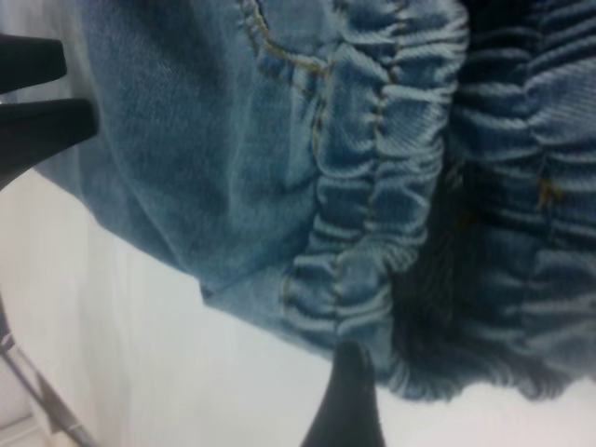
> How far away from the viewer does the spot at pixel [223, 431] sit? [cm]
36.5 cm
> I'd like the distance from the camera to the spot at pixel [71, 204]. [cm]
50.8 cm
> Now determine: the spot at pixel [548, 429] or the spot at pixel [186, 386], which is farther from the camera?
The spot at pixel [186, 386]
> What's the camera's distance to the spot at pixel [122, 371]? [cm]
50.5 cm
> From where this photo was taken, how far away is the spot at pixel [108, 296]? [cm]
48.6 cm
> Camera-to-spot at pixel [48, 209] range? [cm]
56.8 cm
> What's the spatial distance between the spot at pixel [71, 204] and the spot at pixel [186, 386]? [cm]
21.2 cm
